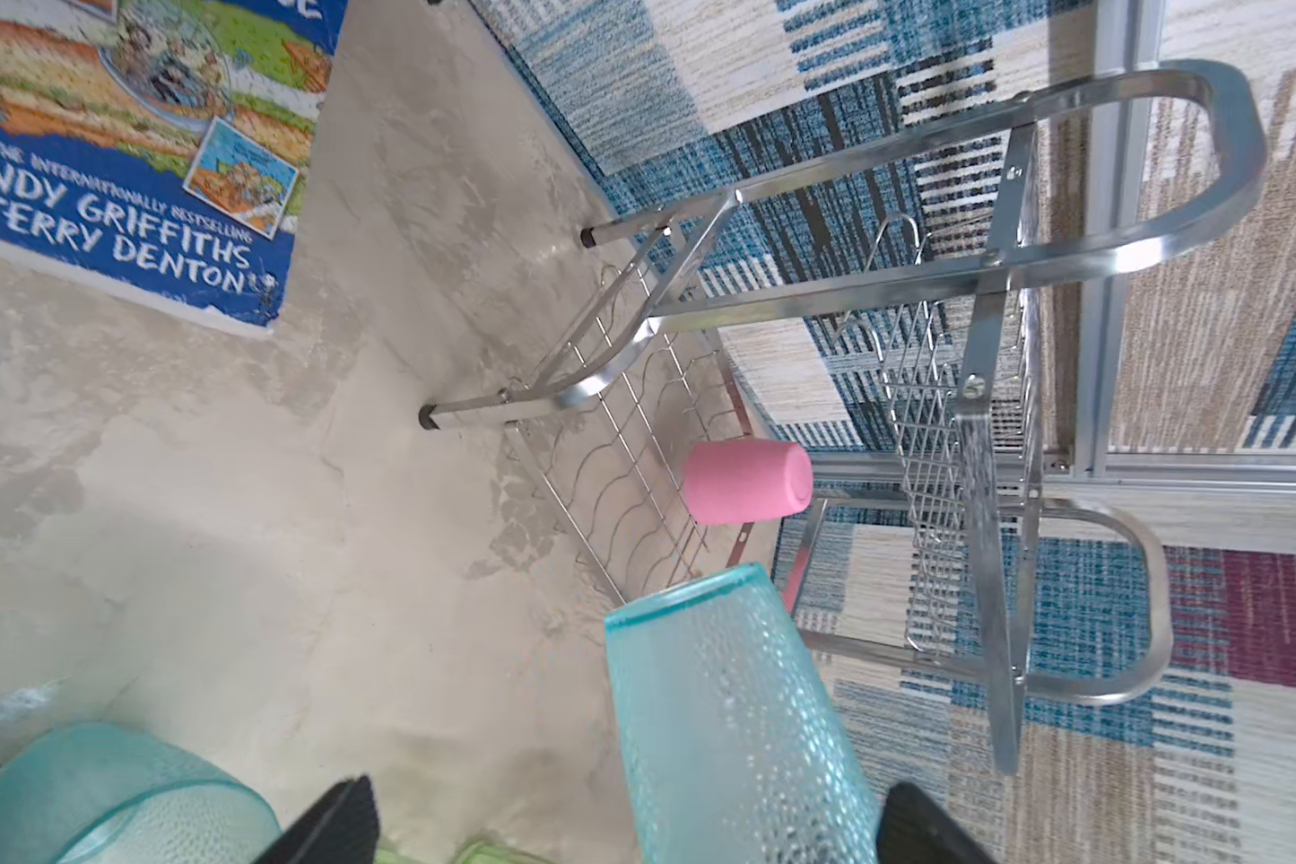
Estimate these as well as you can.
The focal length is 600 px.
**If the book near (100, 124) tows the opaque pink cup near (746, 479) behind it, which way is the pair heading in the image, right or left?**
left

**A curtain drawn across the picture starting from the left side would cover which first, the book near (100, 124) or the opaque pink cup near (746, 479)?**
the book

